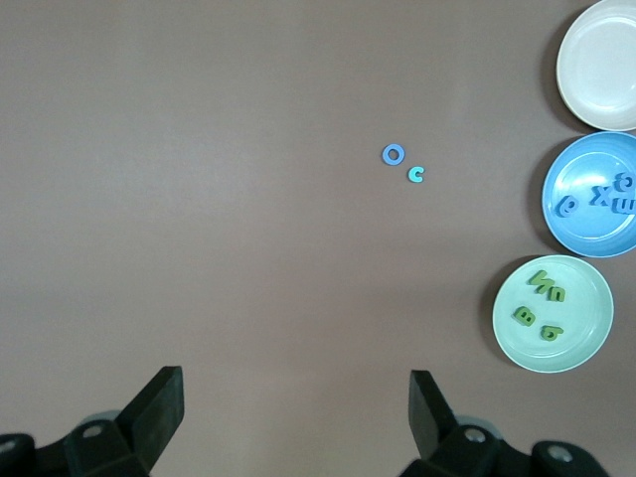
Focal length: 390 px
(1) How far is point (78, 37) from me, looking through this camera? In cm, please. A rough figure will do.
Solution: It's 59 centimetres away.
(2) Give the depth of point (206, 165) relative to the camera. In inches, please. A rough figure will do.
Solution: 24 inches, roughly.
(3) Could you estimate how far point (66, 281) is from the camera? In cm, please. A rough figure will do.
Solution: 64 centimetres from the camera.
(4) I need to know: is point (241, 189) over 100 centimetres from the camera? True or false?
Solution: False
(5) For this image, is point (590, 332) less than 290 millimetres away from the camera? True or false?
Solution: False
